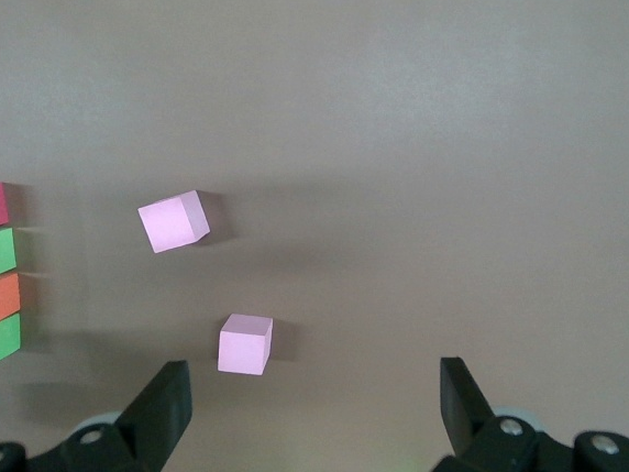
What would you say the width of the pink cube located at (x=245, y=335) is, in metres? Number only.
0.067
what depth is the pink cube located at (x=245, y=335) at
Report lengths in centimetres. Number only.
57.9
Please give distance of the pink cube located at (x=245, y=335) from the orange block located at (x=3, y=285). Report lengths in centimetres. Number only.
36.2
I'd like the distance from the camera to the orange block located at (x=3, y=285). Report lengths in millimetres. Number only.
607
